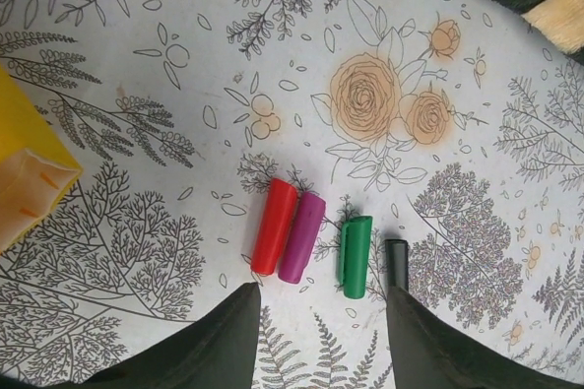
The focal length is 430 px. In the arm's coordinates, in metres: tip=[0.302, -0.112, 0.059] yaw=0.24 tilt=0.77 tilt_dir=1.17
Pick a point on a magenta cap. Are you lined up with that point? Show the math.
Magenta cap: at (310, 206)
Where the gripper would land if lowered straight down: (276, 259)
Gap right in the image ≈ 0.017 m
Gap up in the image ≈ 0.022 m
Image right, in the arm's axes = (cos(yaw), sin(yaw)) = (cos(0.24), sin(0.24)) = (0.971, 0.238)
Image up, in the arm's axes = (-sin(yaw), cos(yaw)) = (-0.238, 0.971)
Move = gap right * image right + gap up * image up = 0.017 * (0.971, 0.238) + 0.022 * (-0.238, 0.971) = (0.011, 0.025) m
Target = tip + move = (0.302, -0.112) + (0.011, 0.025) = (0.313, -0.087) m
Distance to move = sqrt(0.011^2 + 0.025^2) = 0.027 m
Lined up (within 0.02 m)? 0.027 >= 0.02, so no
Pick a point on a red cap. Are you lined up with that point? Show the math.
Red cap: at (282, 197)
Where the gripper would land if lowered straight down: (276, 259)
Gap right in the image ≈ 0.003 m
Gap up in the image ≈ 0.027 m
Image right, in the arm's axes = (cos(yaw), sin(yaw)) = (cos(0.24), sin(0.24)) = (0.971, 0.238)
Image up, in the arm's axes = (-sin(yaw), cos(yaw)) = (-0.238, 0.971)
Move = gap right * image right + gap up * image up = 0.003 * (0.971, 0.238) + 0.027 * (-0.238, 0.971) = (-0.004, 0.027) m
Target = tip + move = (0.302, -0.112) + (-0.004, 0.027) = (0.298, -0.085) m
Distance to move = sqrt((-0.004)^2 + 0.027^2) = 0.027 m
Lined up (within 0.02 m)? 0.027 >= 0.02, so no
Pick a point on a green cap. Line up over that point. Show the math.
Green cap: at (355, 251)
Where the gripper would land if lowered straight down: (276, 259)
Gap right in the image ≈ 0.041 m
Gap up in the image ≈ -0.003 m
Image right, in the arm's axes = (cos(yaw), sin(yaw)) = (cos(0.24), sin(0.24)) = (0.971, 0.238)
Image up, in the arm's axes = (-sin(yaw), cos(yaw)) = (-0.238, 0.971)
Move = gap right * image right + gap up * image up = 0.041 * (0.971, 0.238) + (-0.003) * (-0.238, 0.971) = (0.041, 0.007) m
Target = tip + move = (0.302, -0.112) + (0.041, 0.007) = (0.343, -0.105) m
Distance to move = sqrt(0.041^2 + 0.007^2) = 0.042 m
Lined up before the move (within 0.02 m)? 0.042 >= 0.02, so no
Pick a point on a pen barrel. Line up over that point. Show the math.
Pen barrel: at (395, 245)
Where the gripper would land if lowered straight down: (276, 259)
Gap right in the image ≈ 0.066 m
Gap up in the image ≈ -0.004 m
Image right, in the arm's axes = (cos(yaw), sin(yaw)) = (cos(0.24), sin(0.24)) = (0.971, 0.238)
Image up, in the arm's axes = (-sin(yaw), cos(yaw)) = (-0.238, 0.971)
Move = gap right * image right + gap up * image up = 0.066 * (0.971, 0.238) + (-0.004) * (-0.238, 0.971) = (0.065, 0.012) m
Target = tip + move = (0.302, -0.112) + (0.065, 0.012) = (0.367, -0.100) m
Distance to move = sqrt(0.065^2 + 0.012^2) = 0.066 m
Lined up before the move (within 0.02 m)? 0.066 >= 0.02, so no
